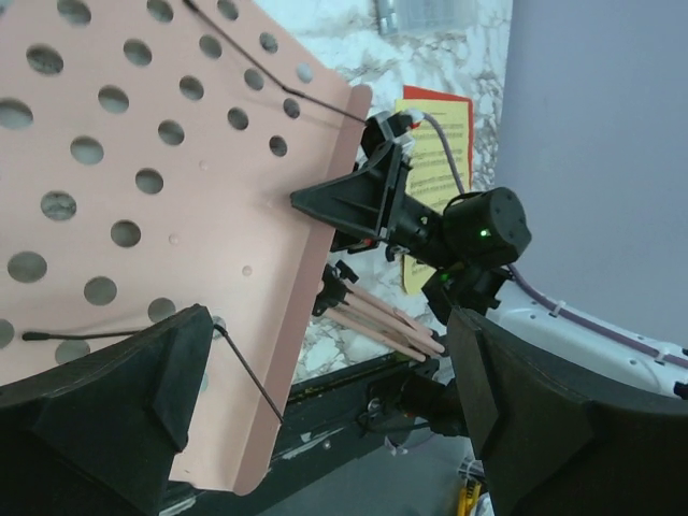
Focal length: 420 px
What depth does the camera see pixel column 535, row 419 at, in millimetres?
83 mm.

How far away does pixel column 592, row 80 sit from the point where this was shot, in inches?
30.2 in.

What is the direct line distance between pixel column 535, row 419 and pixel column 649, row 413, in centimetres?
3.1 cm.

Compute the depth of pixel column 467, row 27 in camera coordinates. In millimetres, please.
675 mm.

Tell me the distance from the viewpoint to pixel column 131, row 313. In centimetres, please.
30.3 cm.

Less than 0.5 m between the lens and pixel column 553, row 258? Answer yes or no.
No.

